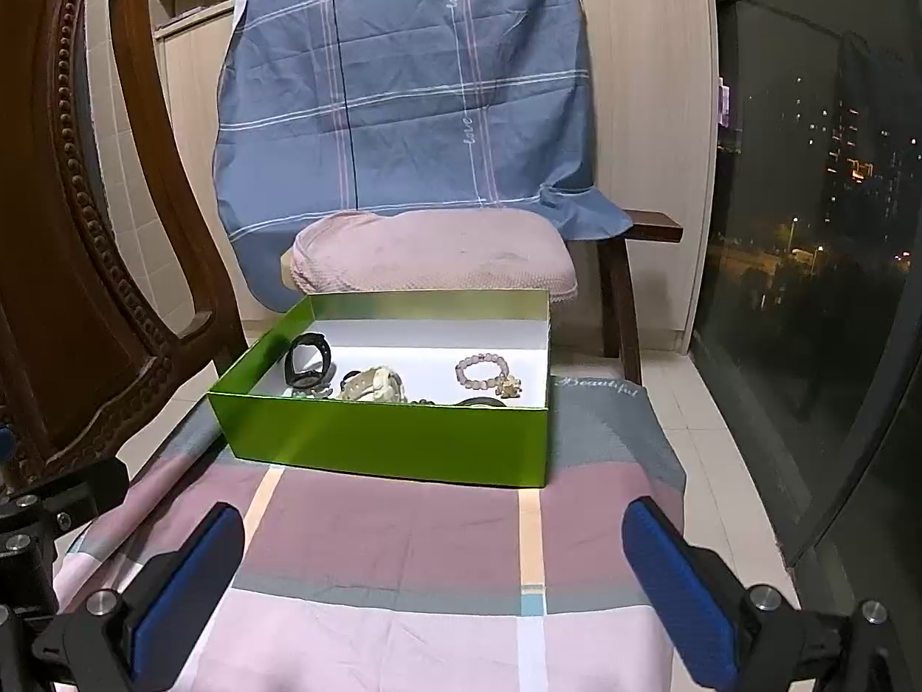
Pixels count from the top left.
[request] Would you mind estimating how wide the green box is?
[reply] 0.303 metres
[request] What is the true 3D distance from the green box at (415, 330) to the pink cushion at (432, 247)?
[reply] 0.149 metres
